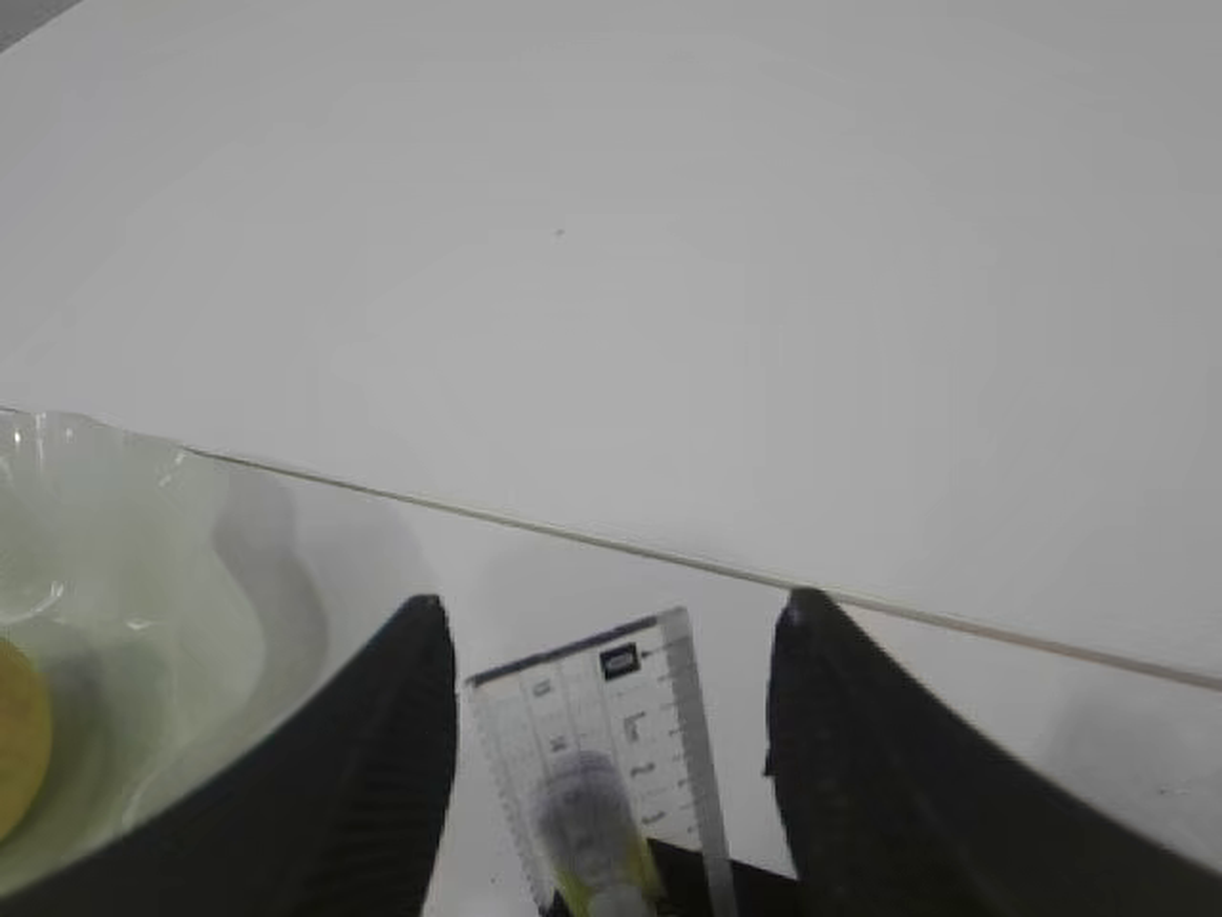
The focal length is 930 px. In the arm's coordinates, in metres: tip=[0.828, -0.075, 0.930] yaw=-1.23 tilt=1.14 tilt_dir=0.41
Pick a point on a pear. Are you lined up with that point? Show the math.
Pear: at (16, 734)
Where the gripper would land, going straight down: (618, 667)
Gap right in the picture ~ -0.185 m
Gap up in the picture ~ 0.050 m, after correcting for the viewing angle (in raw pixels, the point is below the landing spot)
Picture right, in the arm's axes = (cos(yaw), sin(yaw)) = (cos(-1.23), sin(-1.23)) = (0.334, -0.942)
Picture up, in the arm's axes = (-sin(yaw), cos(yaw)) = (0.942, 0.334)
Move = gap right * picture right + gap up * picture up = -0.185 * (0.334, -0.942) + 0.050 * (0.942, 0.334) = (-0.015, 0.191) m
Target = tip + move = (0.828, -0.075) + (-0.015, 0.191) = (0.813, 0.116) m
Length of the move = sqrt((-0.015)**2 + 0.191**2) = 0.192 m
Lined up (within 0.02 m)? 0.192 >= 0.02, so no
